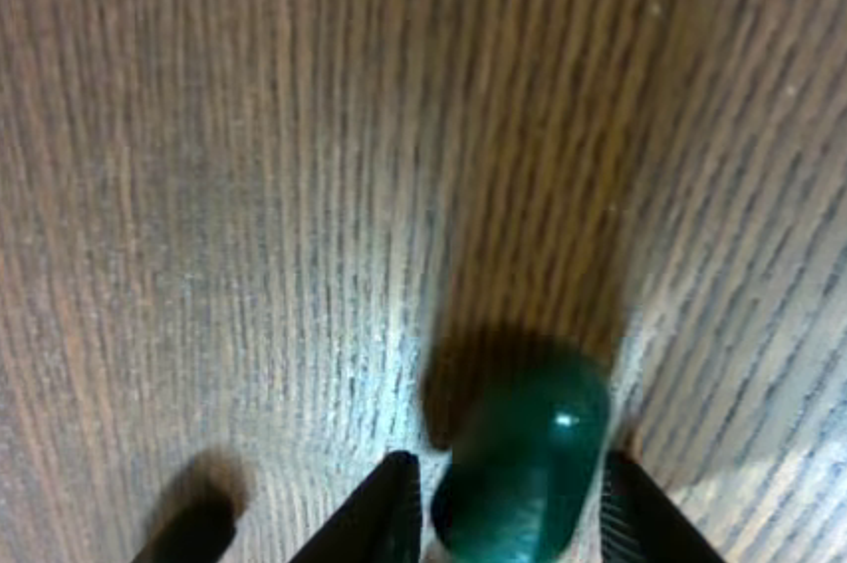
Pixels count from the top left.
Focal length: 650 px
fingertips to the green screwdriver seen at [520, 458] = 0.5 inches.
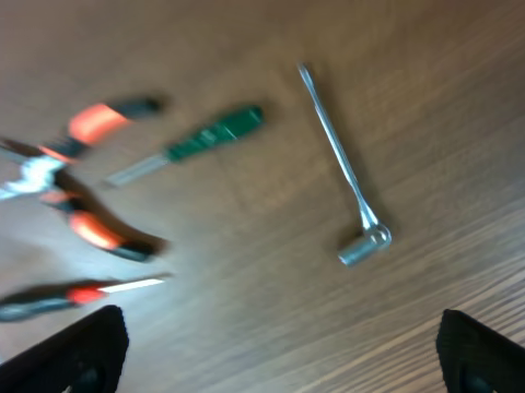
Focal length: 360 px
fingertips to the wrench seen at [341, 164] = 6.2 inches.
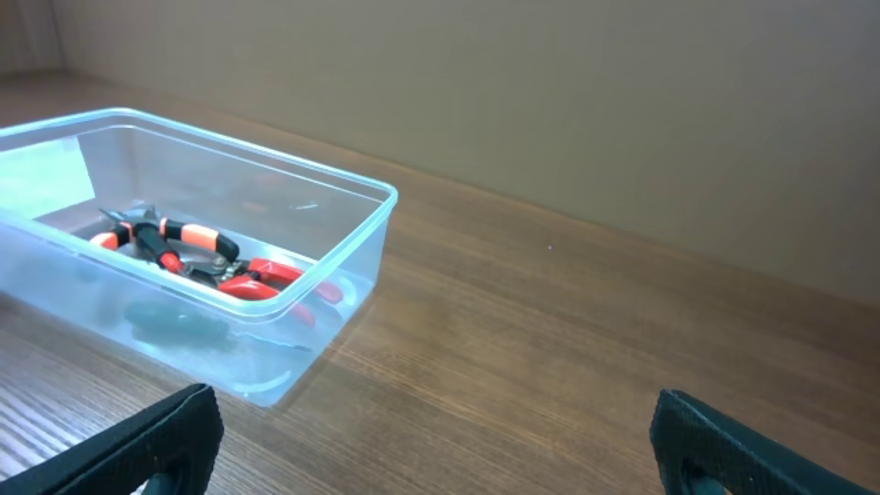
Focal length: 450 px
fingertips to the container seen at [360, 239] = 8.8 inches.
